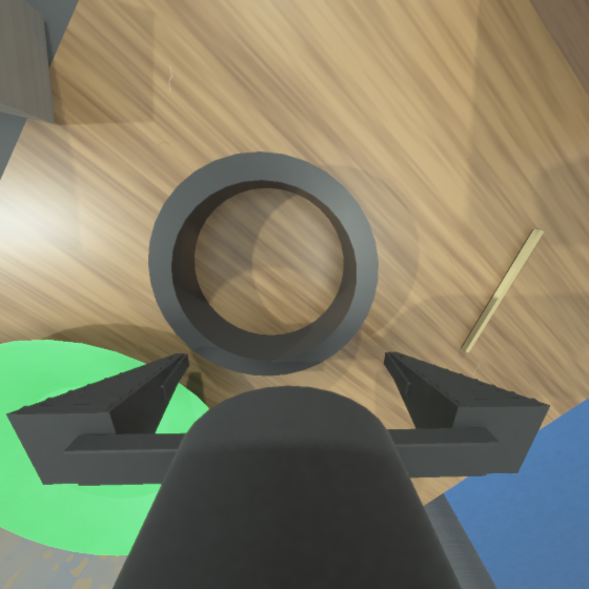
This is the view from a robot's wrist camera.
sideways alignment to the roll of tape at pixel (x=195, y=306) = 1.7in to the left.
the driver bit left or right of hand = Right.
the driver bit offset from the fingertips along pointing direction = 0.4in.
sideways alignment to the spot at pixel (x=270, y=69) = 0.2in to the left.
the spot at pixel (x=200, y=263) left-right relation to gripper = Left.
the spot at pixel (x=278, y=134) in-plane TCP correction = 0.1in to the left, 4.1in up.
